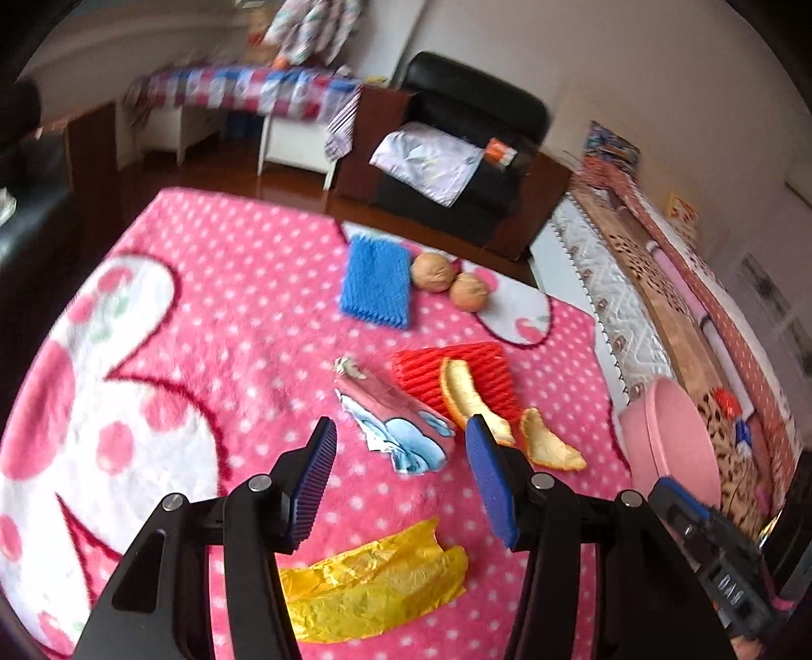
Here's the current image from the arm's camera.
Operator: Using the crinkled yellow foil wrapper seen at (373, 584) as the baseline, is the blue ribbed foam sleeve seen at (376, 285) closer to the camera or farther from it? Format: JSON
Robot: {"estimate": "farther"}
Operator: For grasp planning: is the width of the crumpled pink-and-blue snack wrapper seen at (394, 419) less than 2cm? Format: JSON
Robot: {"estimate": false}
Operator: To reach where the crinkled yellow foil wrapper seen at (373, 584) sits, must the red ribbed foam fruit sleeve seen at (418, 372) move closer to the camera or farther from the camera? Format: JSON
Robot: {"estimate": "closer"}
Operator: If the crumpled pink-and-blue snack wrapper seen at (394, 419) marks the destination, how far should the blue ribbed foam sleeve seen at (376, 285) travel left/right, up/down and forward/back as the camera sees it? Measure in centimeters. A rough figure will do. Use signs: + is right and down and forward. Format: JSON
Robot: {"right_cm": 2, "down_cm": 9, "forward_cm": -9}
